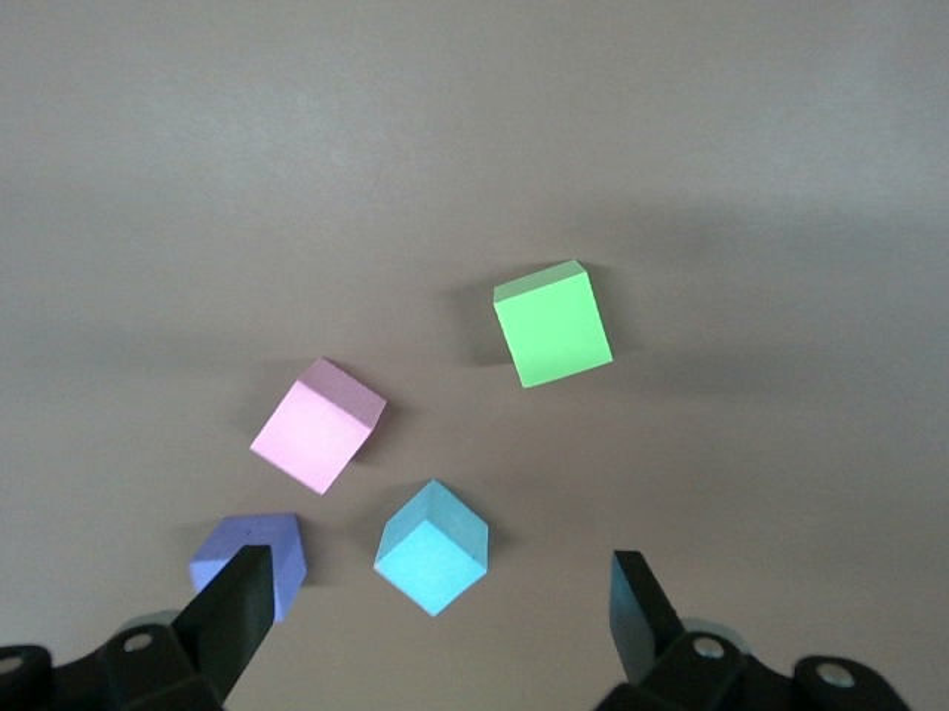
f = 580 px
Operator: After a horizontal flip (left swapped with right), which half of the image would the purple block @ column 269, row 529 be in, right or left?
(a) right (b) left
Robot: (a) right
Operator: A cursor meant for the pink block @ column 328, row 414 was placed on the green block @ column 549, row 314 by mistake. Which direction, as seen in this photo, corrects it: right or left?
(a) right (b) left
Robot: (b) left
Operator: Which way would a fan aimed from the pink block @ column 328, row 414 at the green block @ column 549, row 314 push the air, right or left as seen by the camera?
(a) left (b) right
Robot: (b) right
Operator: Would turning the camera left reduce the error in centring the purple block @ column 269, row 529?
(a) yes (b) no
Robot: (a) yes
